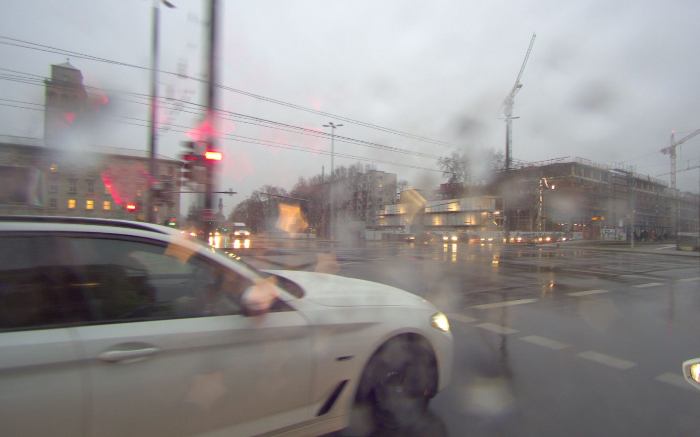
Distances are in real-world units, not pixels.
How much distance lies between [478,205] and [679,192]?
158 feet

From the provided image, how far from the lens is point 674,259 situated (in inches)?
932

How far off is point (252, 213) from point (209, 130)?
766cm

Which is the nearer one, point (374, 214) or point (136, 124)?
point (136, 124)

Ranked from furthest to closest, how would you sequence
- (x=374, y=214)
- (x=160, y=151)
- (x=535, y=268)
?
(x=374, y=214)
(x=535, y=268)
(x=160, y=151)

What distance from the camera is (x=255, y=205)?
17.0m

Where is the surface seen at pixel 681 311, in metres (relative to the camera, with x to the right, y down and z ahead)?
(21.17, 5.60, 23.13)

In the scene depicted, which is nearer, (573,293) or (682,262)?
(573,293)

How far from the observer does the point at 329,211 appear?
44.0m

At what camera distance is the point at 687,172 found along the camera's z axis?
23.3 metres

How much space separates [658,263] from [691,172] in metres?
5.97

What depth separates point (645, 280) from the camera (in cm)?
983

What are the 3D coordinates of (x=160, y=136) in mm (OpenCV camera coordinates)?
(-9811, -4197, 18358)

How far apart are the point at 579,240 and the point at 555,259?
12.6m

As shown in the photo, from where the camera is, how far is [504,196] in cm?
4229

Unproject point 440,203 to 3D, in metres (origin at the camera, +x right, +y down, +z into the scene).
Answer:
(19.02, -3.73, 77.88)

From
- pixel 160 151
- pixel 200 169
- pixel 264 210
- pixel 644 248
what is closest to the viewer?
pixel 200 169

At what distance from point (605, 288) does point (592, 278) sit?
1615 millimetres

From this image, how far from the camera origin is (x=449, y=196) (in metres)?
75.9

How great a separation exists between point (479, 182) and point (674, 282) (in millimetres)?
57659

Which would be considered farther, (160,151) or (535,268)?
(535,268)

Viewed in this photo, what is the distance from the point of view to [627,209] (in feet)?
105

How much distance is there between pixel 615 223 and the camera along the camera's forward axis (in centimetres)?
5673
